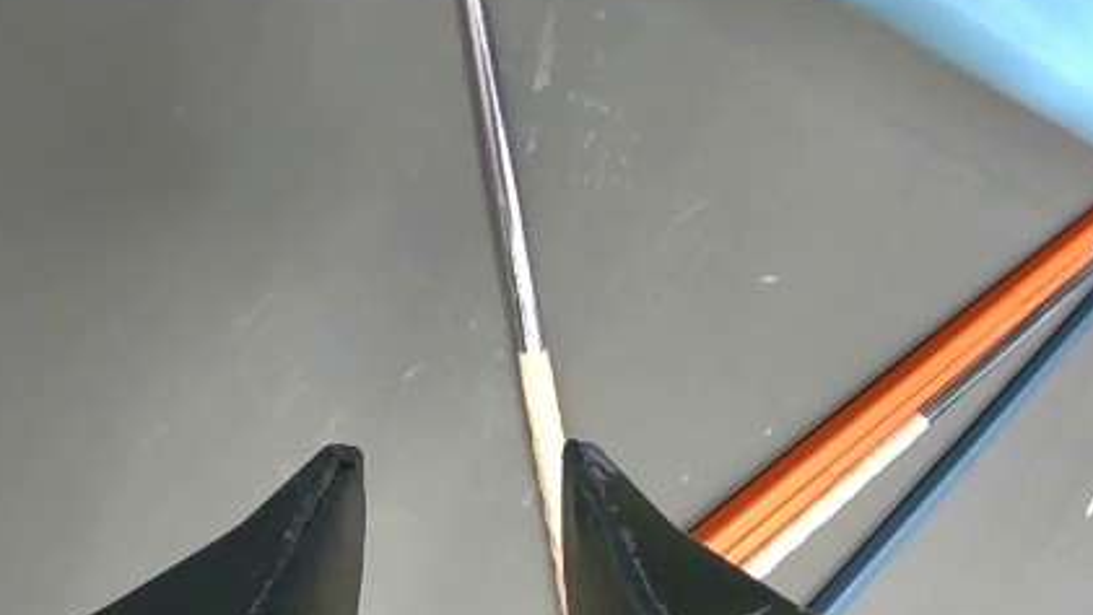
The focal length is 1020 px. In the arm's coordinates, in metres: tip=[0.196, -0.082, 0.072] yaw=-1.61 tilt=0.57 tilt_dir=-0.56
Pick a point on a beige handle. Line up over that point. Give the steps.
Beige handle: at (546, 424)
Where the gripper would land: (367, 324)
Gap right in the image ≈ 0.039 m
Gap up in the image ≈ -0.028 m
Image right, in the arm's axes = (cos(yaw), sin(yaw)) = (cos(-1.61), sin(-1.61)) = (-0.039, -0.999)
Image up, in the arm's axes = (-sin(yaw), cos(yaw)) = (0.999, -0.039)
Move = gap right × image right + gap up × image up = 0.039 × (-0.039, -0.999) + (-0.028) × (0.999, -0.039) = (-0.029, -0.038) m
New position = tip + move = (0.196, -0.082) + (-0.029, -0.038) = (0.167, -0.120) m
Length of the move = √((-0.029)² + (-0.038)²) = 0.048 m
Already lined up (within 0.02 m)? 0.048 ≥ 0.02, so no
